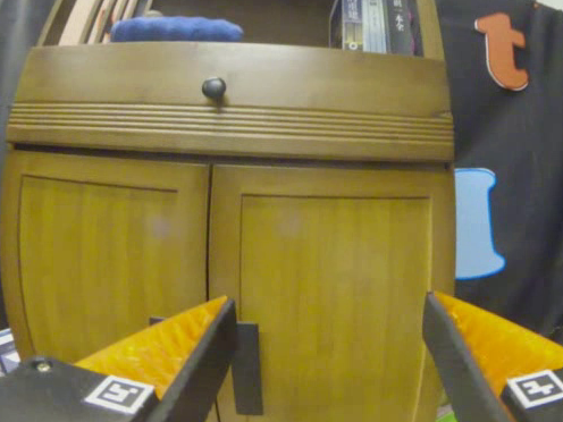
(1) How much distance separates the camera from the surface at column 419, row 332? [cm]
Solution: That's 39.2 centimeters.
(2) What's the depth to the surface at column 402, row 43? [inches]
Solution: Around 20.0 inches.
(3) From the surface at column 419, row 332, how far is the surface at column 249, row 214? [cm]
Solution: Best guess: 25.3 centimeters.
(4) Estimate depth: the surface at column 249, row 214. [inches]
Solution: Somewhere near 15.4 inches.
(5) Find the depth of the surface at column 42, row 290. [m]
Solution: It's roughly 0.373 meters from the lens.
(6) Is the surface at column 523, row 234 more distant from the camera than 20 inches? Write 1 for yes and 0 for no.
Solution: 1
